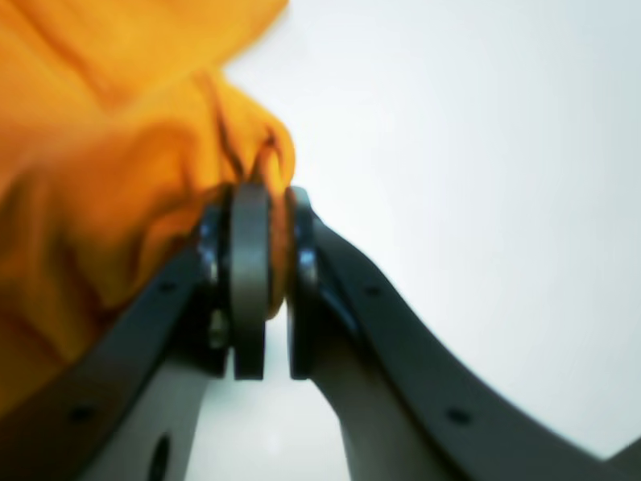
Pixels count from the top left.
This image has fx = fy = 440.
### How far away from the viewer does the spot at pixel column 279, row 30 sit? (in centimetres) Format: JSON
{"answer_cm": 19.2}

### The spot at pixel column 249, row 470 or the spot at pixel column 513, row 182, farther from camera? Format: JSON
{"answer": "spot at pixel column 513, row 182"}

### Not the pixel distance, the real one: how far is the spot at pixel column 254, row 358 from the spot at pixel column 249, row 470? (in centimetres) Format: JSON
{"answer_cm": 10.3}

